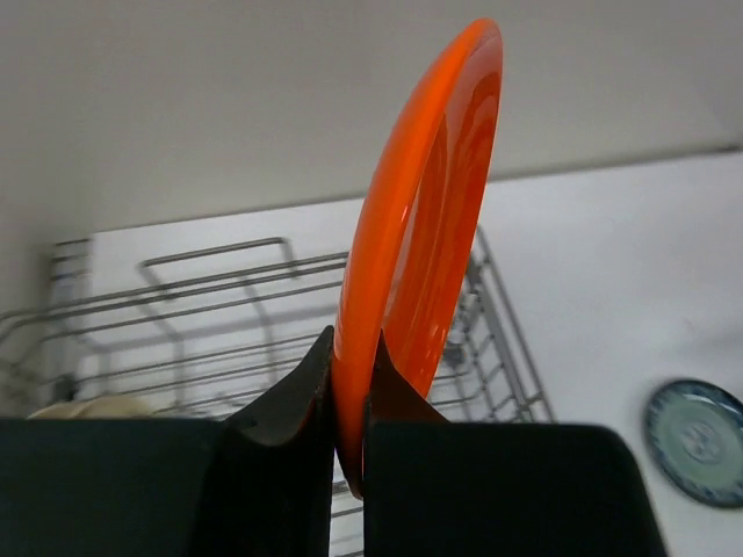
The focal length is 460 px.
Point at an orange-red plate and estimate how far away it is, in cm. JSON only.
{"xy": [428, 232], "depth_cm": 19.8}
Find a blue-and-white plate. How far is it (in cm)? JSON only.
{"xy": [698, 438], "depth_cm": 55.0}
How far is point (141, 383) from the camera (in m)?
0.547
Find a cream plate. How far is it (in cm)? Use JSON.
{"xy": [87, 407], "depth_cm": 42.4}
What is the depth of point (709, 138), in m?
0.778
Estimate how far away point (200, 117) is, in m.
0.517
